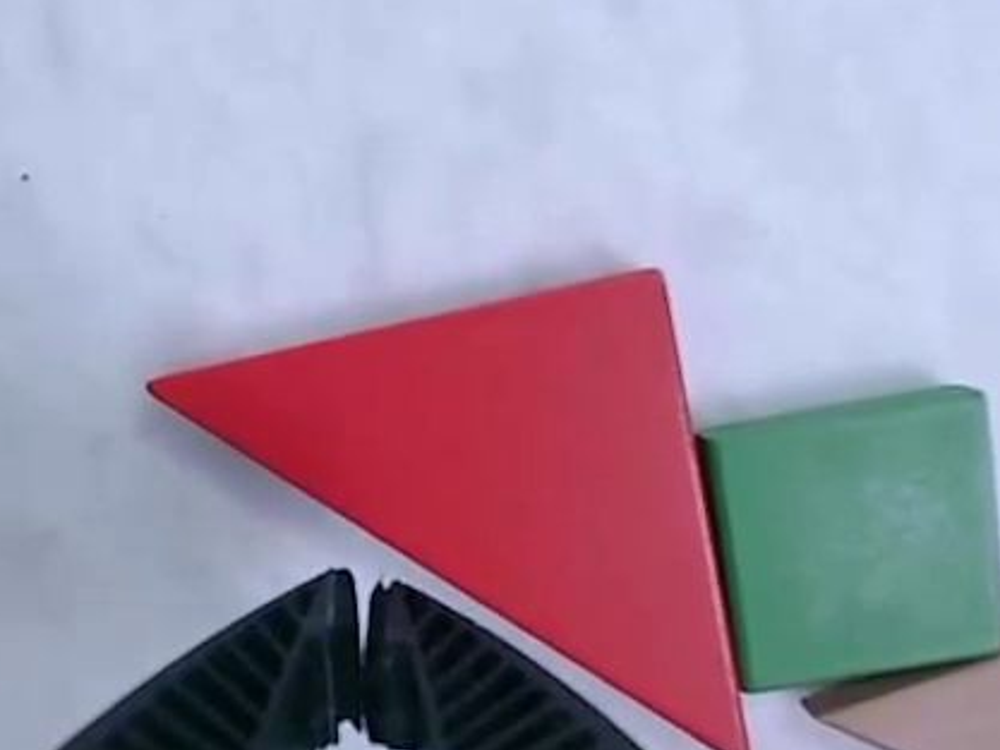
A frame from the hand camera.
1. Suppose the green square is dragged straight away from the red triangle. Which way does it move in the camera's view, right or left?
Right
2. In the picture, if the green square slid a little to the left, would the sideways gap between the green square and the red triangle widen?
No
